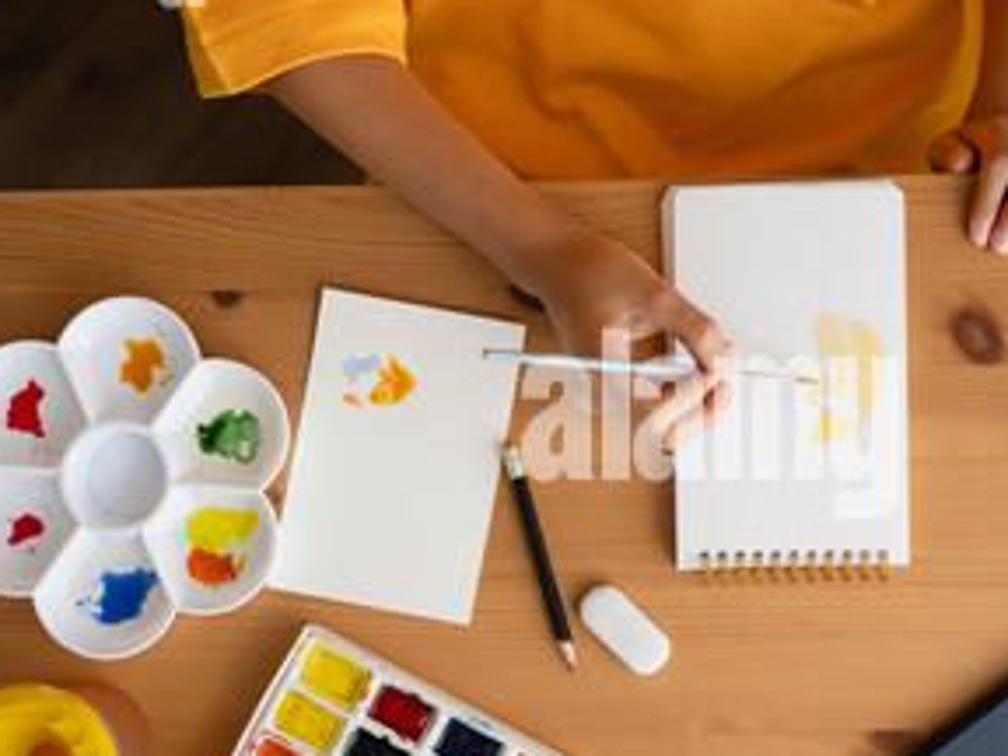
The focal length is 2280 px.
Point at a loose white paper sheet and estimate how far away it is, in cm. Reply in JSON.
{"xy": [397, 456], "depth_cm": 111.6}
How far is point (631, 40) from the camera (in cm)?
121.7
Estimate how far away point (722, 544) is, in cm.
111.2
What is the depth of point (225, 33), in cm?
109.1
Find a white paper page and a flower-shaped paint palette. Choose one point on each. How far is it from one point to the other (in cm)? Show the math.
White paper page: pixel (803, 323), depth ≈ 111.6 cm
Flower-shaped paint palette: pixel (117, 477), depth ≈ 109.9 cm
Difference across the image ≈ 34.0 cm
Depth difference = 111.6 - 109.9 = 1.7 cm
Total distance = √(difference across the image² + depth difference²) = √(34.0² + 1.7²) = 34.0 cm
